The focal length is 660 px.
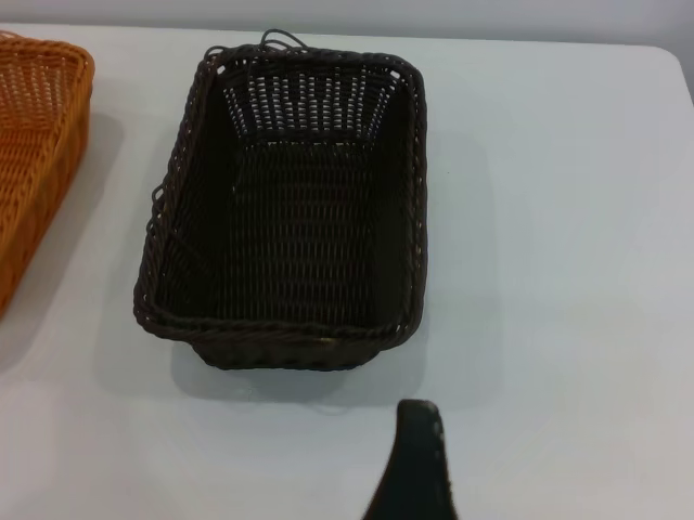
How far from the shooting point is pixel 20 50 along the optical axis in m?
0.638

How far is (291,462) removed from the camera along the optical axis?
478mm

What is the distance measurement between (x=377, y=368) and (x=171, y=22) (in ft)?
1.769

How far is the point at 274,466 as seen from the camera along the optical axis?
477mm

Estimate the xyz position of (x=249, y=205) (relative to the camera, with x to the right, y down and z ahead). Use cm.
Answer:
(-8.4, -5.6, 60.9)

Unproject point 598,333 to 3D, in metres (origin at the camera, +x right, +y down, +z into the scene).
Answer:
(0.204, 0.054, 0.528)

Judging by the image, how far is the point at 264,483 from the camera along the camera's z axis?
47.0cm

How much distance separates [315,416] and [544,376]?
17.8 centimetres

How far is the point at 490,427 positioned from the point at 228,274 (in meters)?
0.247

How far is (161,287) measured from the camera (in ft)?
1.502

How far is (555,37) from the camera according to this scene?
2.550ft

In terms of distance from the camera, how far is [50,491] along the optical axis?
0.474 meters

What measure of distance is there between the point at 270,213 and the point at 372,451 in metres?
0.236

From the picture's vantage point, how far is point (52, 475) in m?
0.481

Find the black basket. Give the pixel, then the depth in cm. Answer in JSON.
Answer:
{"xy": [288, 207], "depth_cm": 60.7}

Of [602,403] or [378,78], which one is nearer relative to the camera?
[602,403]

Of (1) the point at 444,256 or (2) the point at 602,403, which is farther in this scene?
(1) the point at 444,256

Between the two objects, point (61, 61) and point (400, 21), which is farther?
point (400, 21)
